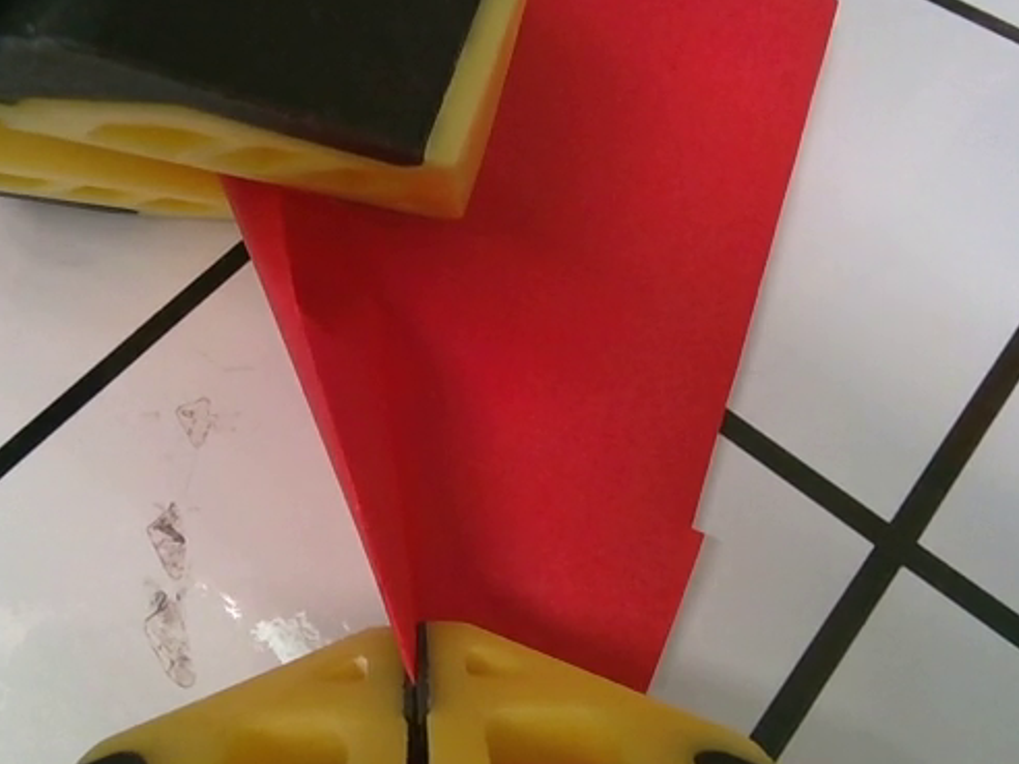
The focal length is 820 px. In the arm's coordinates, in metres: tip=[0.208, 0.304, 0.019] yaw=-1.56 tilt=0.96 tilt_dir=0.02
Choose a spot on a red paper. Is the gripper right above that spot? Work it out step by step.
Red paper: at (514, 369)
Where the gripper would land: (420, 683)
Error right in the image ≈ 0.014 m
Error up in the image ≈ 0.042 m
Image right, in the arm's axes = (cos(yaw), sin(yaw)) = (cos(-1.56), sin(-1.56)) = (0.011, -1.000)
Image up, in the arm's axes = (-sin(yaw), cos(yaw)) = (1.000, 0.011)
Move = error right × image right + error up × image up = 0.014 × (0.011, -1.000) + 0.042 × (1.000, 0.011) = (0.042, -0.014) m
Target = tip + move = (0.208, 0.304) + (0.042, -0.014) = (0.250, 0.290) m
Length of the move = √(0.042² + (-0.014)²) = 0.044 m
Lined up (within 0.02 m)? 0.044 ≥ 0.02, so no
